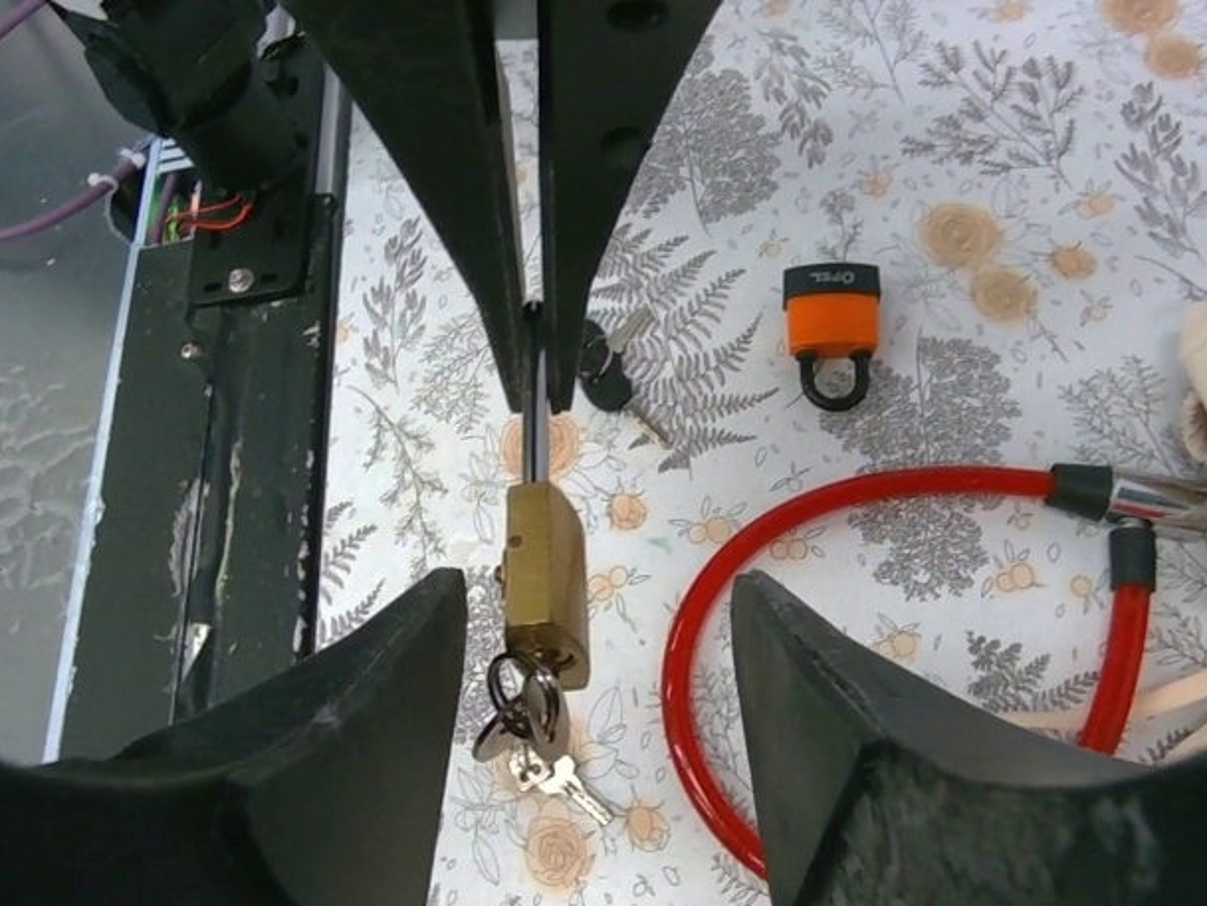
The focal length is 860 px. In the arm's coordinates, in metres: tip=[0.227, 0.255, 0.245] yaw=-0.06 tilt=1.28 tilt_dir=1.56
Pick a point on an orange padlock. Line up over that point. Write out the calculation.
Orange padlock: pixel (831, 292)
Where the gripper would land: (598, 590)
Offset right in the picture ≈ 0.077 m
Offset up in the picture ≈ 0.202 m
Picture right, in the arm's axes = (cos(yaw), sin(yaw)) = (cos(-0.06), sin(-0.06)) = (0.998, -0.060)
Picture up, in the arm's axes = (-sin(yaw), cos(yaw)) = (0.060, 0.998)
Move = offset right × picture right + offset up × picture up = 0.077 × (0.998, -0.060) + 0.202 × (0.060, 0.998) = (0.089, 0.197) m
Goal = tip + move = (0.227, 0.255) + (0.089, 0.197) = (0.316, 0.452) m
Distance to move = √(0.089² + 0.197²) = 0.216 m
Lined up before the move (within 0.02 m)? 0.216 ≥ 0.02, so no
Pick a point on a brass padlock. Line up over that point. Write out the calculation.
Brass padlock: pixel (544, 579)
Where the gripper would land: (598, 590)
Offset right in the picture ≈ -0.006 m
Offset up in the picture ≈ -0.002 m
Picture right, in the arm's axes = (cos(yaw), sin(yaw)) = (cos(-0.06), sin(-0.06)) = (0.998, -0.060)
Picture up, in the arm's axes = (-sin(yaw), cos(yaw)) = (0.060, 0.998)
Move = offset right × picture right + offset up × picture up = -0.006 × (0.998, -0.060) + (-0.002) × (0.060, 0.998) = (-0.006, -0.002) m
Goal = tip + move = (0.227, 0.255) + (-0.006, -0.002) = (0.221, 0.253) m
Distance to move = √((-0.006)² + (-0.002)²) = 0.006 m
Lined up before the move (within 0.02 m)? 0.006 < 0.02, so yes
